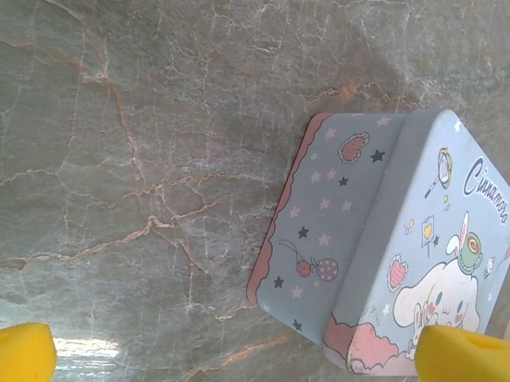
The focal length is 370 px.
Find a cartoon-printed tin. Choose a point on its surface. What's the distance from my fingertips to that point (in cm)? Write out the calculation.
Where the fingertips would meet: pixel (234, 341), depth ~ 9.4 cm
Cartoon-printed tin: pixel (393, 234), depth ~ 15.7 cm
Forward = object depth - fingertip depth = 15.7 - 9.4 = 6.3 cm
Right of the fingertips ~ 7.0 cm
Down from the fingertips ~ -2.3 cm
Total distance = sqrt(forward**2 + right**2 + down**2) = sqrt(6.3**2 + 7.0**2 + (-2.3)**2) = 9.7 cm
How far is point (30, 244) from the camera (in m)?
0.14
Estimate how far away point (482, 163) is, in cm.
19.5
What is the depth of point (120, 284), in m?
0.17
